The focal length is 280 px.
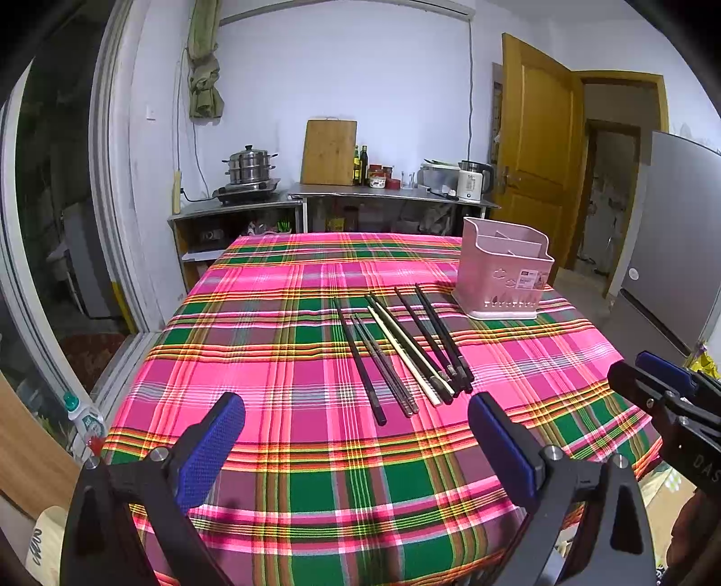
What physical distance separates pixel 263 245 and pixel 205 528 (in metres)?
0.631

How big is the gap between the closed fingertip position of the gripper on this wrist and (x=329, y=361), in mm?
197

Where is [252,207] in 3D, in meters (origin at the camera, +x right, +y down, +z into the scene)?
(-0.513, -0.530, 1.217)

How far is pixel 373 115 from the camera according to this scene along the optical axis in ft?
4.744

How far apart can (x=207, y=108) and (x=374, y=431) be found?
192.1 centimetres

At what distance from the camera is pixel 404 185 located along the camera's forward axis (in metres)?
1.631

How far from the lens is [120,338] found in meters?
1.245

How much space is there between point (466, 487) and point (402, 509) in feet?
0.194

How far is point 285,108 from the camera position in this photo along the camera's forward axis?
4.449ft

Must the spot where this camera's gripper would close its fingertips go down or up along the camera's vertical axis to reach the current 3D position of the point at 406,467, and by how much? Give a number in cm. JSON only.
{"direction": "down", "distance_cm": 9.7}

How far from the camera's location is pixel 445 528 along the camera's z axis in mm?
160

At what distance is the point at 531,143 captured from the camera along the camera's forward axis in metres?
1.260

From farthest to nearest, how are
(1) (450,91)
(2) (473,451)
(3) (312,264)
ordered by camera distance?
1. (1) (450,91)
2. (3) (312,264)
3. (2) (473,451)

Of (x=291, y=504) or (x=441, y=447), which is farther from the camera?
(x=441, y=447)

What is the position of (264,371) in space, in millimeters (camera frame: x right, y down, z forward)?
(-107, 65, 303)

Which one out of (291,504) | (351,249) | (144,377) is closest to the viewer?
(291,504)

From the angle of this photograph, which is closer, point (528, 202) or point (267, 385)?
point (267, 385)

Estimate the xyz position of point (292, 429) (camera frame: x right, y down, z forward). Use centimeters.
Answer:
(-6.1, 10.8, 24.2)

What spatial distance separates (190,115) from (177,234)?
2.601ft

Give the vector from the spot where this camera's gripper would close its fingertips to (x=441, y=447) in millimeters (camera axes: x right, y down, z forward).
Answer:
(78, 88, 97)

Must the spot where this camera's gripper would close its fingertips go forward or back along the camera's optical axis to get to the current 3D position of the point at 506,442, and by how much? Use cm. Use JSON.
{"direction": "back", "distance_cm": 5.7}

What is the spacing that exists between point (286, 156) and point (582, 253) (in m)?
3.668

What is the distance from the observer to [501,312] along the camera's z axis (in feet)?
1.345

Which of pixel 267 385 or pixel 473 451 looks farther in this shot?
pixel 267 385

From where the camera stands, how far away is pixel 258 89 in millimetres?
1244

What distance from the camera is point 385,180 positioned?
1598 millimetres

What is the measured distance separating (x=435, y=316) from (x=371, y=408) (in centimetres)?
19.2
